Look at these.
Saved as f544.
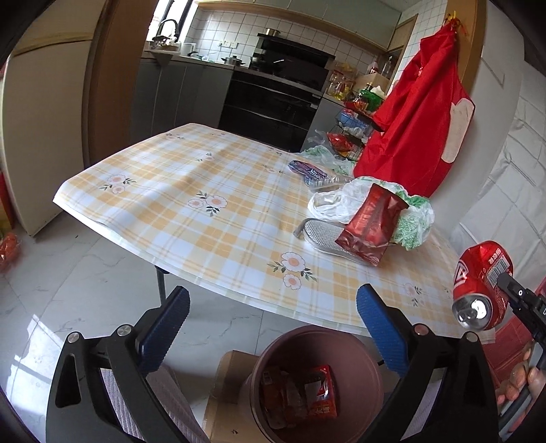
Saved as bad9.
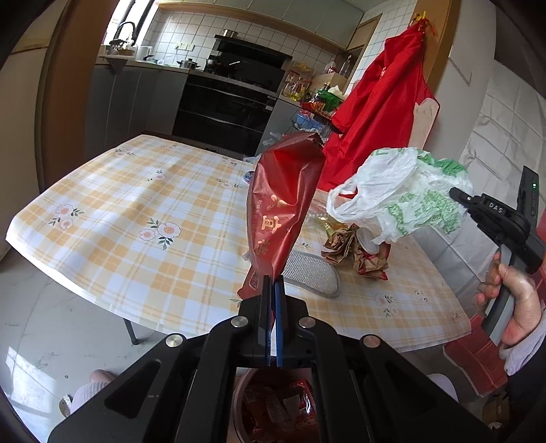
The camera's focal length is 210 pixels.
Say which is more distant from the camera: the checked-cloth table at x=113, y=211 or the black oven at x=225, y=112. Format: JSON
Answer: {"value": "black oven"}
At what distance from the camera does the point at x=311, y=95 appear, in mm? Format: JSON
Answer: {"value_mm": 1850}
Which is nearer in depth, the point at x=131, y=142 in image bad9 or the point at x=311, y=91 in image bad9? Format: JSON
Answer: {"value": "point at x=131, y=142 in image bad9"}
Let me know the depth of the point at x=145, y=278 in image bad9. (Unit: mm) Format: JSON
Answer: {"value_mm": 229}
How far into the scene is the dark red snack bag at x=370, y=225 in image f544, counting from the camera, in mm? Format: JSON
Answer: {"value_mm": 331}
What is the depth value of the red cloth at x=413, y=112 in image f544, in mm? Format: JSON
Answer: {"value_mm": 538}
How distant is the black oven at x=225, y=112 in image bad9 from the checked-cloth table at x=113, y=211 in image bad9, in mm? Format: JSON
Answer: {"value_mm": 1836}
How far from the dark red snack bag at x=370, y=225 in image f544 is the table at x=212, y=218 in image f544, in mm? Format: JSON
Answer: {"value_mm": 265}
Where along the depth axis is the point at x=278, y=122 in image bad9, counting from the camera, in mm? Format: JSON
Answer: {"value_mm": 1829}
